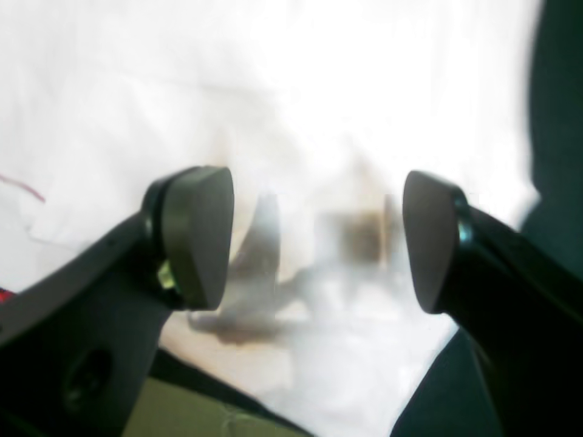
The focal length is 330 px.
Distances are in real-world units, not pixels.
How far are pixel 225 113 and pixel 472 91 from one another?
13.1cm

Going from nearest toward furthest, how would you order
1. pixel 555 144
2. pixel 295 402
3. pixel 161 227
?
pixel 161 227, pixel 555 144, pixel 295 402

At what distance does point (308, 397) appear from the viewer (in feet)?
0.710

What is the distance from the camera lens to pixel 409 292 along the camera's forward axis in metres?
0.188

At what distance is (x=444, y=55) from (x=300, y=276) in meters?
0.143

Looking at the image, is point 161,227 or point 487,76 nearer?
point 161,227

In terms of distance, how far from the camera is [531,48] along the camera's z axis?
15.3 cm

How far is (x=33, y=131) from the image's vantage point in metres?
0.216

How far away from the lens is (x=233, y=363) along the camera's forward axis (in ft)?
0.734

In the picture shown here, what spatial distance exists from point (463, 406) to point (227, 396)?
15.3cm

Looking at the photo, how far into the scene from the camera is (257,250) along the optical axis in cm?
20.4

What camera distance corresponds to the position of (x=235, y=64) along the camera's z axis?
0.601ft

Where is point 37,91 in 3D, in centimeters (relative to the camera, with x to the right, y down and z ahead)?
(-15.0, -7.6, 20.7)

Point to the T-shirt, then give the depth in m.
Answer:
[320,91], 0.177 m

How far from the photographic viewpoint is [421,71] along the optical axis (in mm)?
165

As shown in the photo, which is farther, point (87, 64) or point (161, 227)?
point (87, 64)

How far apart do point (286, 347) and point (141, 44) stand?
0.198 metres

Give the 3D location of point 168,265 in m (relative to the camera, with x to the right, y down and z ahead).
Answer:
(-0.029, 0.011, 0.081)
